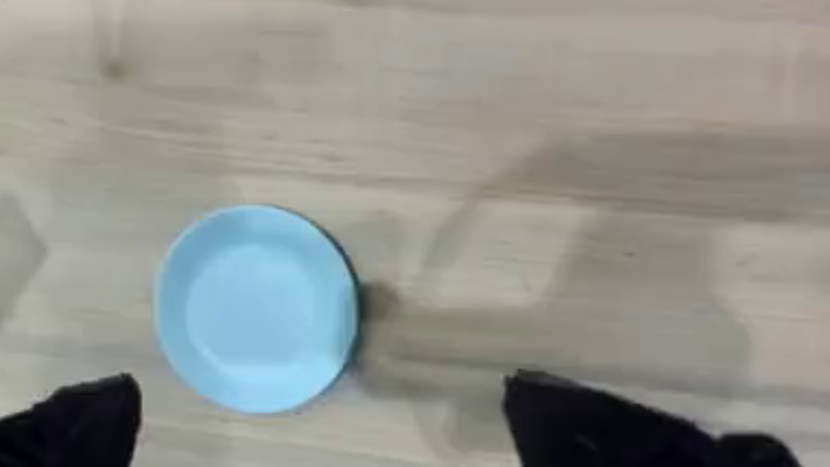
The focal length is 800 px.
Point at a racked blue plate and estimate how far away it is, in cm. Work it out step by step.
Location: (256, 284)
Edge pixels: (255, 206), (255, 411)
Apparent size = 411 − 206 = 205 px
True size ≈ 11.3 cm
Distance from the camera = focal length × true size / apparent size = 800 × 11.3 / 205 = 44.1 cm
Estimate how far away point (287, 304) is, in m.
0.433
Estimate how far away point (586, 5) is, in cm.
38.5
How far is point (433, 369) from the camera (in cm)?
42.8
